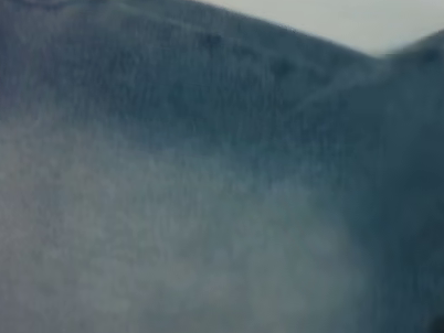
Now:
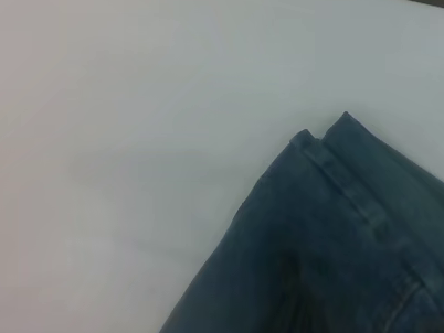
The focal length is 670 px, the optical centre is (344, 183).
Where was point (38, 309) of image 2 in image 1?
out of view
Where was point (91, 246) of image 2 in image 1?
out of view
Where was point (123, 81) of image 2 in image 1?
out of view
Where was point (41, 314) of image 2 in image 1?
out of view
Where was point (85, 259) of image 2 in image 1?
out of view
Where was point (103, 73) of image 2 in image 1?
out of view
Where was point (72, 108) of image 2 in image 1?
out of view
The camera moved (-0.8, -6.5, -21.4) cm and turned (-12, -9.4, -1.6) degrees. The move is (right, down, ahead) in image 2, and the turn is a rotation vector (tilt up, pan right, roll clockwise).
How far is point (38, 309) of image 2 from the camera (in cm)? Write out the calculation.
Same point in image 1: out of view, so can't triangulate
Depth by eye ≈ 49.7 cm
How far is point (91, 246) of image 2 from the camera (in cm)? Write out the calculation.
Same point in image 1: out of view, so can't triangulate
Depth by eye ≈ 50.1 cm
